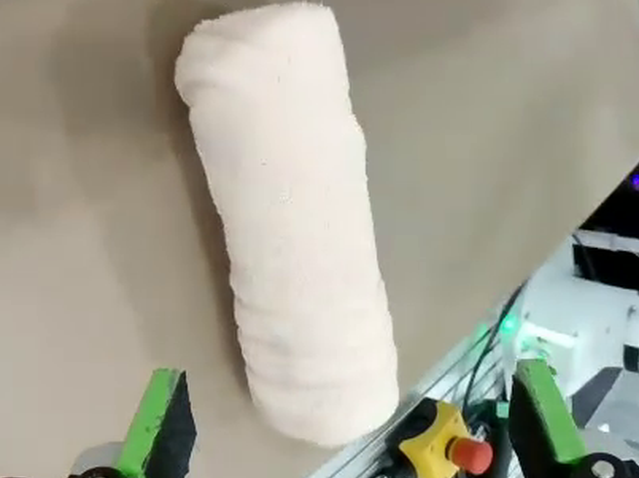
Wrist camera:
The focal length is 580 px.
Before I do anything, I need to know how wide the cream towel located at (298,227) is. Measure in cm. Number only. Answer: 6.6
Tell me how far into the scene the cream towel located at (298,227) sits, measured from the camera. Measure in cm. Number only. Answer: 24.0
